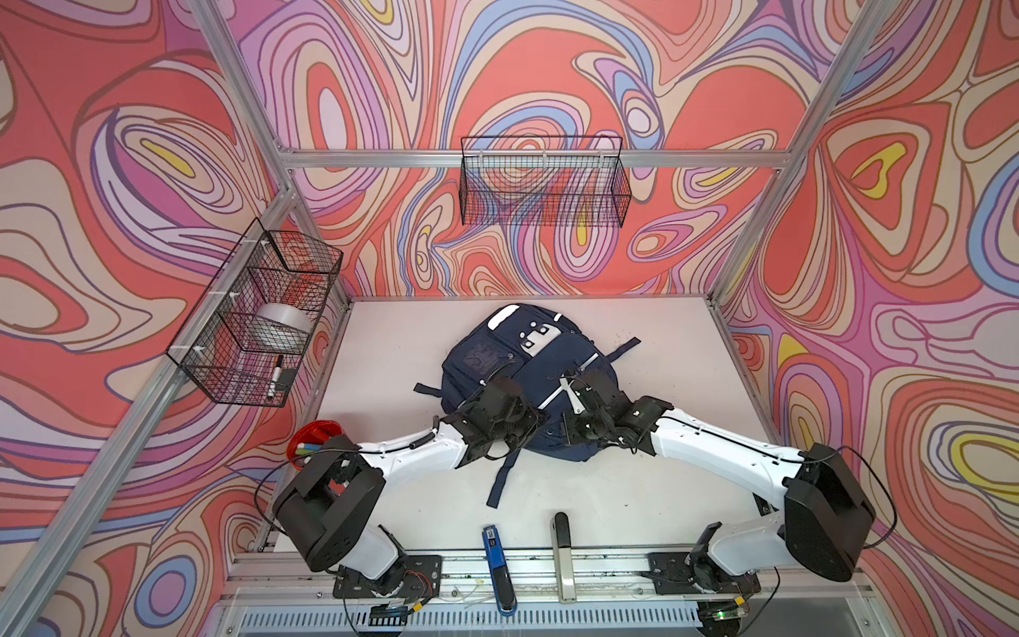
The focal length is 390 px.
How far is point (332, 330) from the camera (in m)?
1.209
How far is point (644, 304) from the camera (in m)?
1.290
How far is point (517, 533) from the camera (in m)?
0.797
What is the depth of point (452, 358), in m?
0.992
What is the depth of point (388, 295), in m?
1.271
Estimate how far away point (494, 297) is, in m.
1.277
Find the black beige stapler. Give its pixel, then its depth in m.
(560, 523), 0.762 m
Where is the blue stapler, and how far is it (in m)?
(493, 550), 0.740 m
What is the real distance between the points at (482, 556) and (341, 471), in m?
0.420
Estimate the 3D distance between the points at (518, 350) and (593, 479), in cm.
34.9
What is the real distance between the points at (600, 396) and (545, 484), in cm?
33.2
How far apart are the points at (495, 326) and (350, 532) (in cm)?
66.5
